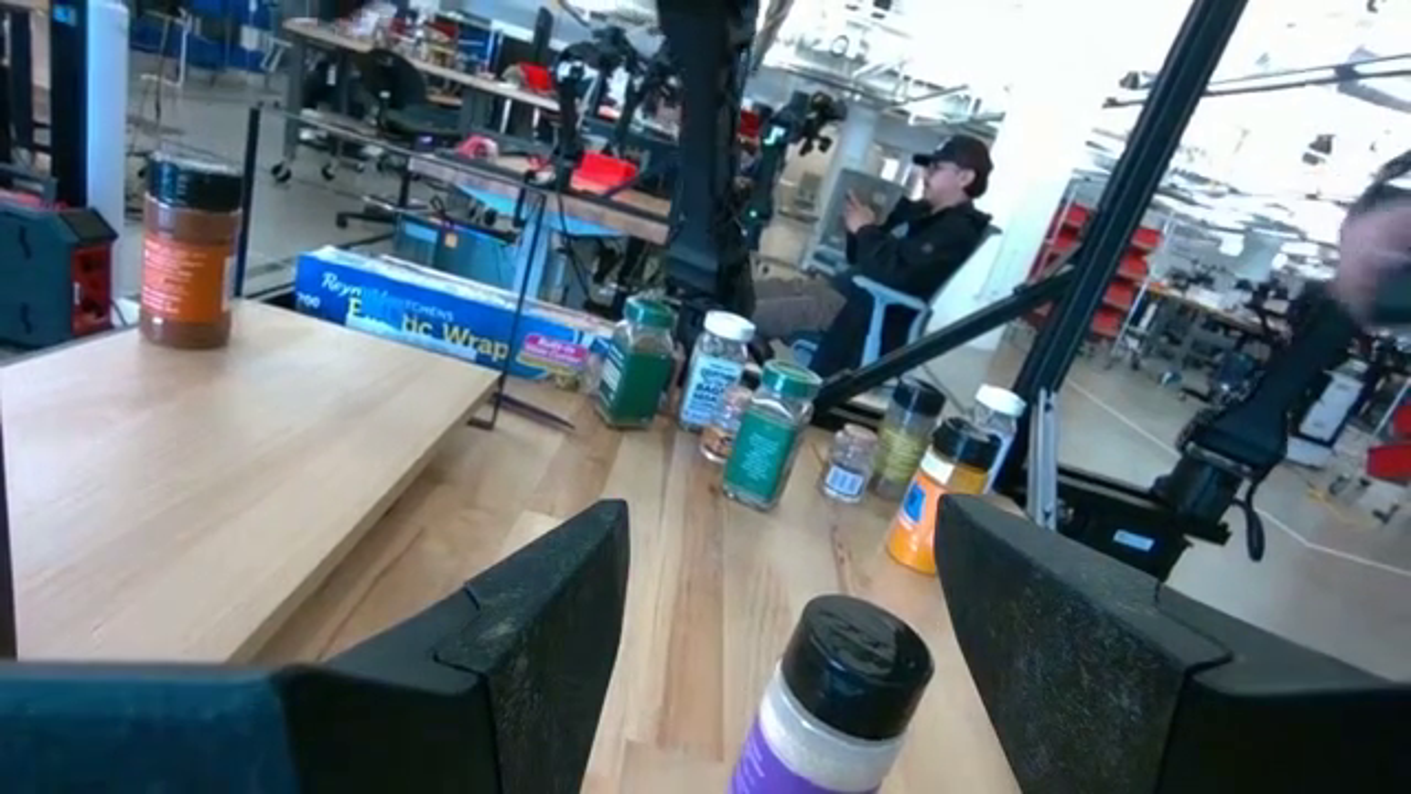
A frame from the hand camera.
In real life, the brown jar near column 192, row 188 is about 4 in long.
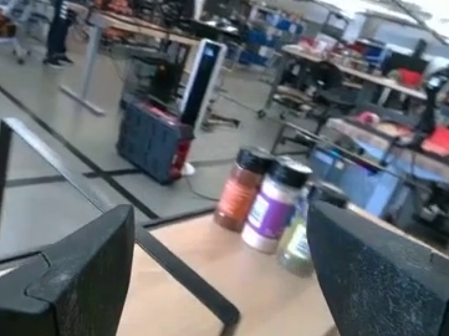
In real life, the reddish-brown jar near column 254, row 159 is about 4 in long.
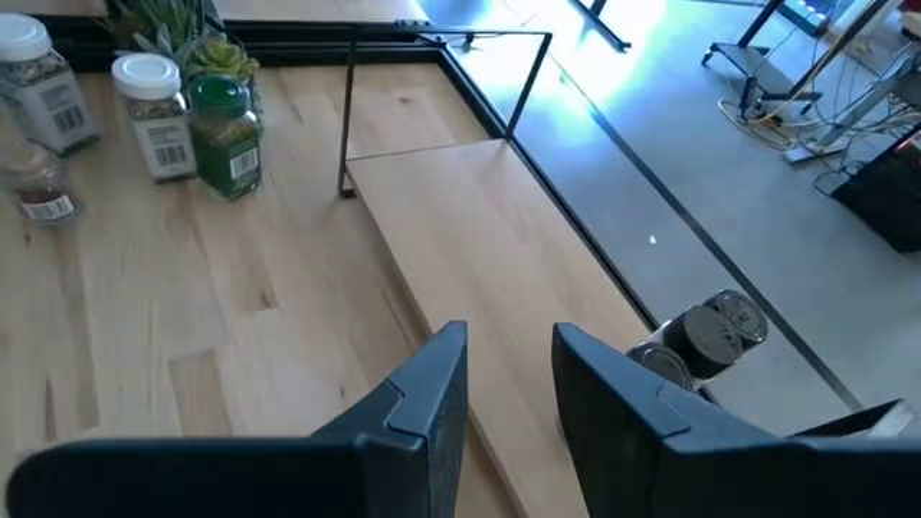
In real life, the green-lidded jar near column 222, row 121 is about 4 in long.
